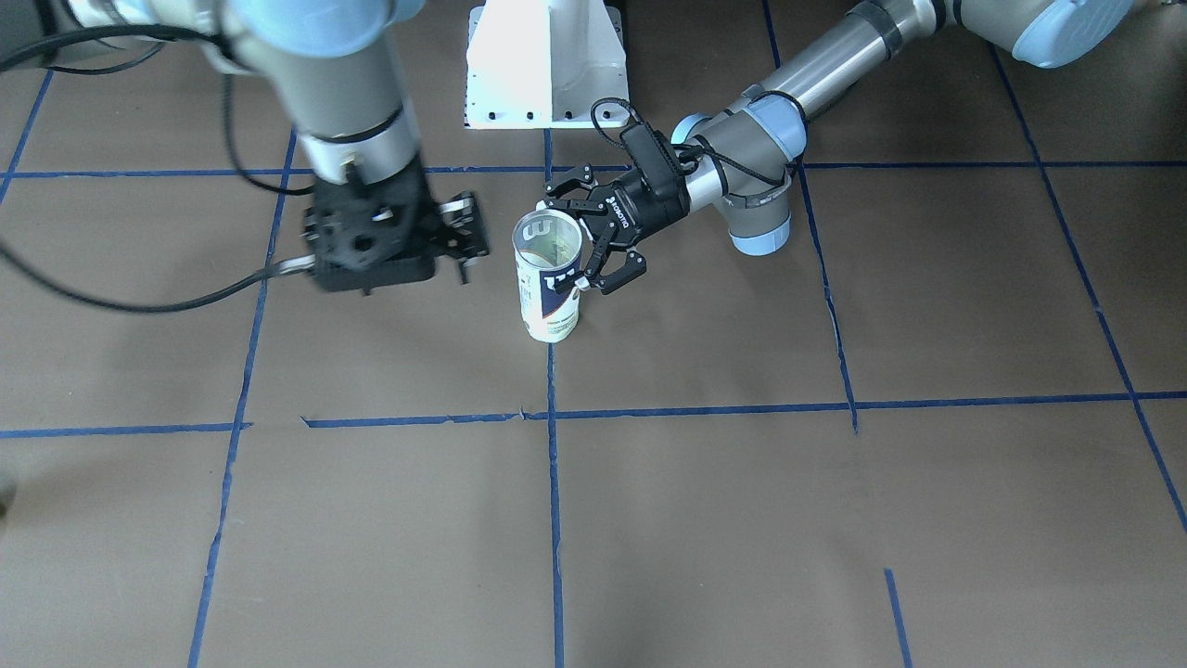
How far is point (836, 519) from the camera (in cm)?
79.6
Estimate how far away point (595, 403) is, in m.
0.845
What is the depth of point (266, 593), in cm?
73.3
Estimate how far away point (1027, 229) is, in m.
1.000
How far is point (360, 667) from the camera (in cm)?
70.8
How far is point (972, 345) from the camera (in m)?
0.907
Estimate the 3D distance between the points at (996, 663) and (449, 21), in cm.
123.7
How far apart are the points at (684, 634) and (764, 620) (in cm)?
9.7
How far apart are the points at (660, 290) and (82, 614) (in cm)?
79.5
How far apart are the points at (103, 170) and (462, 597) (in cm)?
83.5
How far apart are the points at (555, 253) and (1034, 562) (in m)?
0.696
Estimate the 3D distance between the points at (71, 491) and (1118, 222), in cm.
152.4
